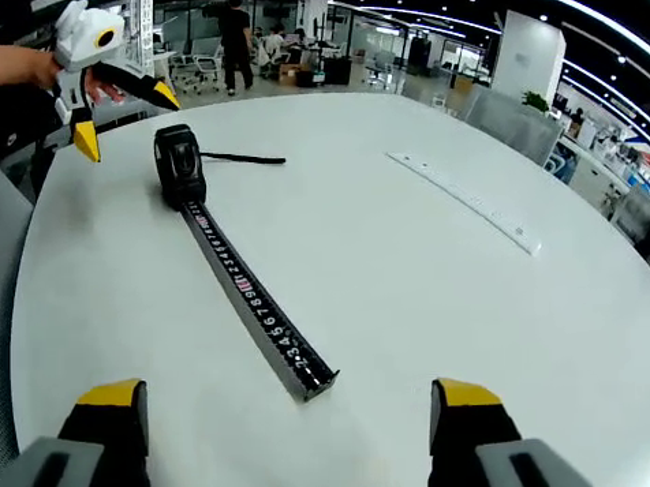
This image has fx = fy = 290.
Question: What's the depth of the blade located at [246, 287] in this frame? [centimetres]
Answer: Approximately 22.2 centimeters.

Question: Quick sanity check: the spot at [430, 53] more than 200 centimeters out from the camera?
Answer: Yes.

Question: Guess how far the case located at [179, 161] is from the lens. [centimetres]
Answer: Approximately 27.3 centimeters.

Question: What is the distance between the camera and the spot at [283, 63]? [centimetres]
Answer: Approximately 423.6 centimeters.

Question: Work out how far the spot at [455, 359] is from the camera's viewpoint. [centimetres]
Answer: Approximately 20.9 centimeters.

